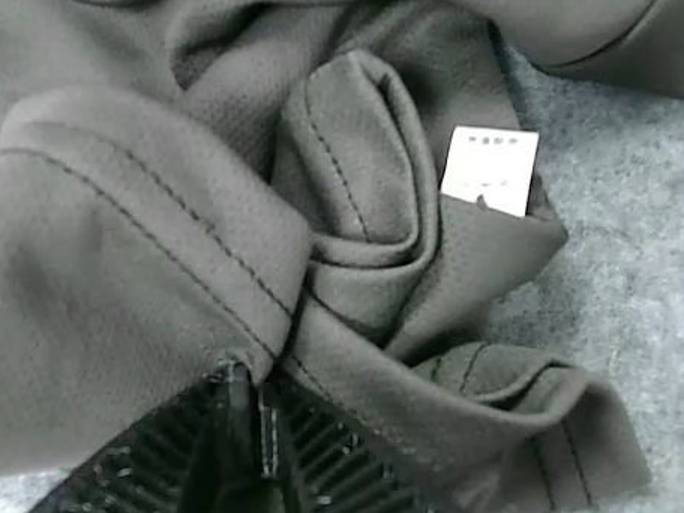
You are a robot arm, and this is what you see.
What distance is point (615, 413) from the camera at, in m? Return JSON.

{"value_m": 0.13}

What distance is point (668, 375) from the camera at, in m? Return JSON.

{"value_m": 0.15}

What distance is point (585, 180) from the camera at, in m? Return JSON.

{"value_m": 0.16}

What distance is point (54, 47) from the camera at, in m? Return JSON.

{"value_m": 0.14}

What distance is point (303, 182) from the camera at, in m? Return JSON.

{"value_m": 0.14}

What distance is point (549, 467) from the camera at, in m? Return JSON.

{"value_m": 0.13}

